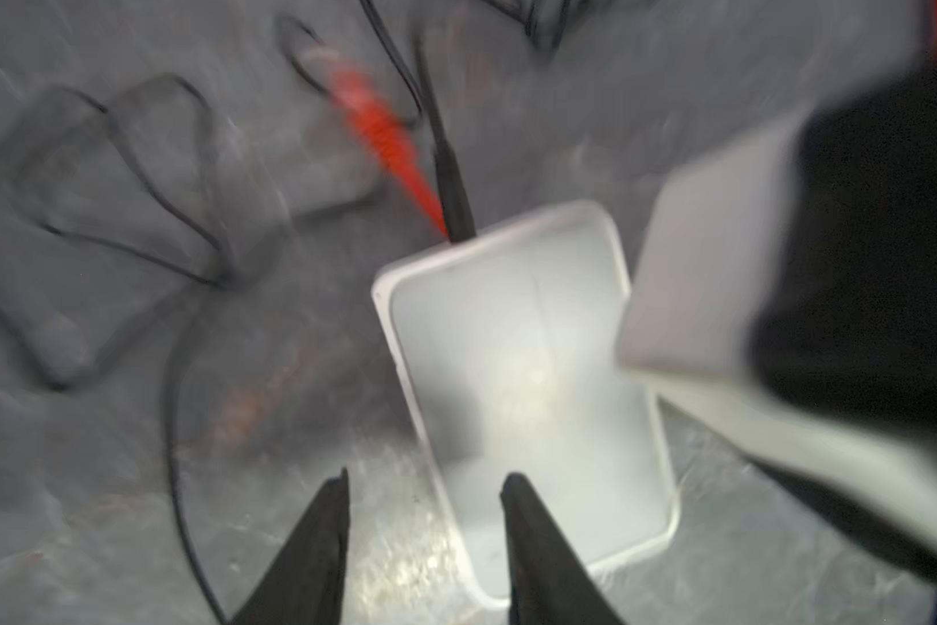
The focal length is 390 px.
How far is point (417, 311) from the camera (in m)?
0.10
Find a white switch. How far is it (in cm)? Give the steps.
Position in the image: (526, 372)
Edges: (484, 232), (590, 572)
Span in pixels = √((590 - 484)² + (572 - 232)²) = 356 px
Real span ≈ 9.5 cm
Distance from the camera = focal length · real span / span in pixels = 390 · 9.5 / 356 = 10.4 cm
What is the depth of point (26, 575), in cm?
9.9
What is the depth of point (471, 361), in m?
0.10
